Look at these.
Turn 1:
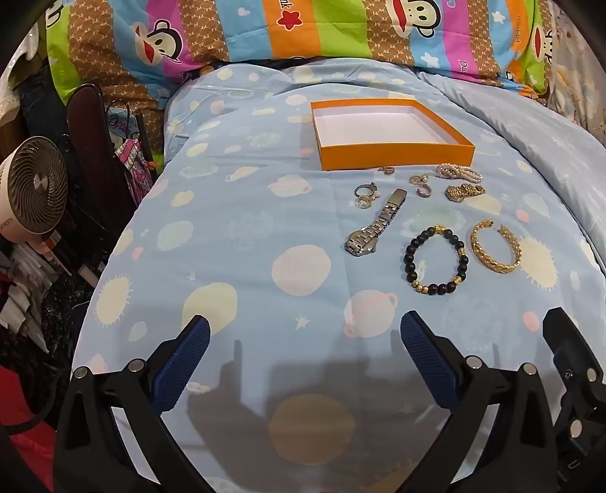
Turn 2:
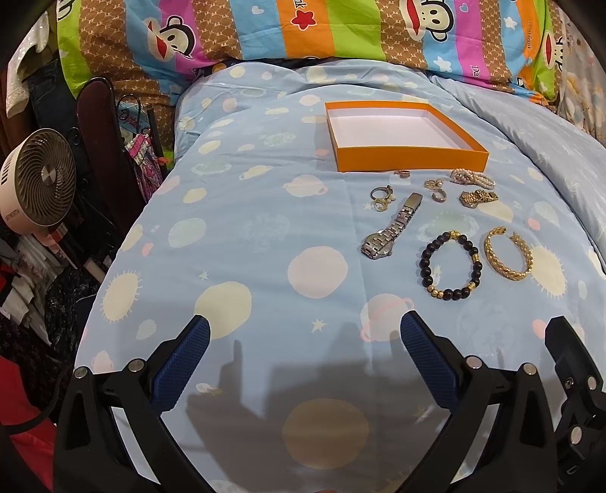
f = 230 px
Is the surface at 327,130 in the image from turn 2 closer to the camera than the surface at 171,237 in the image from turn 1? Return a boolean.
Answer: false
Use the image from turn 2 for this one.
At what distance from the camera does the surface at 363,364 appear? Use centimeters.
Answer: 12.9 cm
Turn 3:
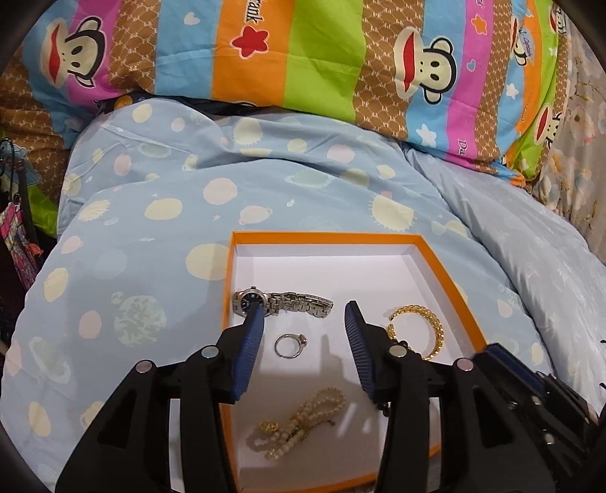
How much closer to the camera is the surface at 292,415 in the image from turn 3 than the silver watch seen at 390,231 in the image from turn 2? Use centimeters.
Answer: 7.7 cm
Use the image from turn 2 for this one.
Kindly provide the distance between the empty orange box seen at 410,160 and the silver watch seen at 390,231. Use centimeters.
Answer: 10.8 cm
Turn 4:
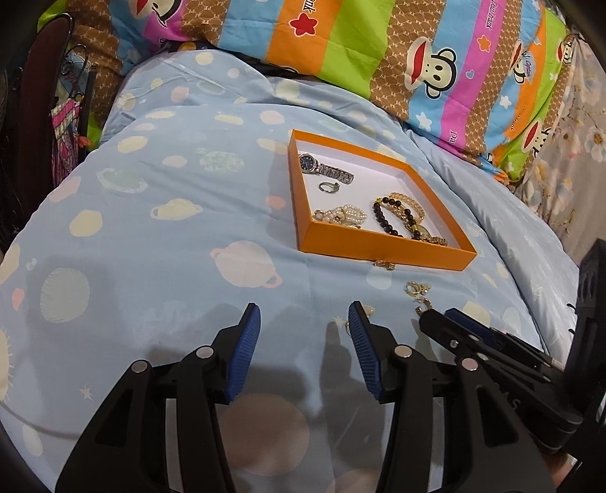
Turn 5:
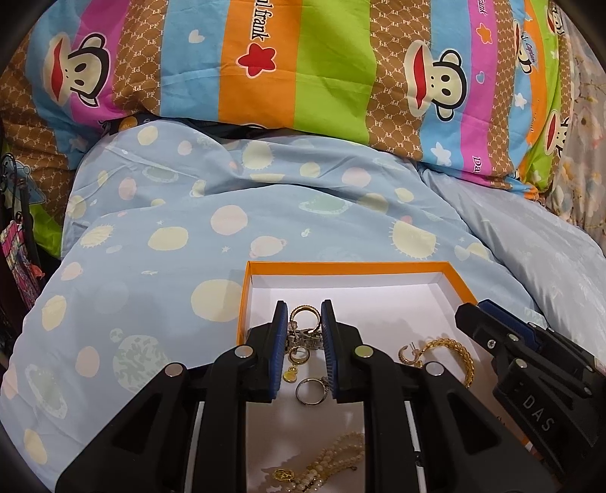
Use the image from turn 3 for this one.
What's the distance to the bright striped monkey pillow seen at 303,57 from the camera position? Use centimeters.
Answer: 33.0 cm
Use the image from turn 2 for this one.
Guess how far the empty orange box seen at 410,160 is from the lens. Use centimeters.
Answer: 23.6 cm
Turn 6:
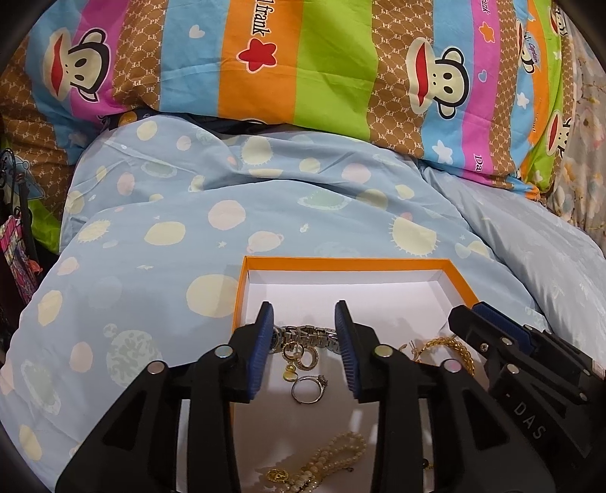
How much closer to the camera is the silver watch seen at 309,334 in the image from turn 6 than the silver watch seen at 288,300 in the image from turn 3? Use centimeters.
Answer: 2.6 cm
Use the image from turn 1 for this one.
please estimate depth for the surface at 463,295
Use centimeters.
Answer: 14.5 cm
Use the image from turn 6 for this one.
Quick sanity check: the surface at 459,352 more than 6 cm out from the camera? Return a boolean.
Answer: true
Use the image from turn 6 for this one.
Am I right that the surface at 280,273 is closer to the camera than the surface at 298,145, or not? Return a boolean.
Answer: true
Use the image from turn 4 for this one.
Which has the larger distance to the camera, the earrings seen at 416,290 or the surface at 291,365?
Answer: the earrings seen at 416,290
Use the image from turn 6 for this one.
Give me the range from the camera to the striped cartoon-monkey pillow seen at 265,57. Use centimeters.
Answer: 29.8 cm
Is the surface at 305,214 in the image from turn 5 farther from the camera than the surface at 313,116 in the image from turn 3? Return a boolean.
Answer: false
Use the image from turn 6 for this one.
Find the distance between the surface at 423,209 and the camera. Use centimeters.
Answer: 31.1 cm
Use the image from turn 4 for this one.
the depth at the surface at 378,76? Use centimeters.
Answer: 47.8 cm
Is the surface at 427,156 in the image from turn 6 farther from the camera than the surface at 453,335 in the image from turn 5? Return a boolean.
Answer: true
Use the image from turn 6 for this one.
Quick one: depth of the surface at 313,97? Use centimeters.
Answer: 35.2 cm
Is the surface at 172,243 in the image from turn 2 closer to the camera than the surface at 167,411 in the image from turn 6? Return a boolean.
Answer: false
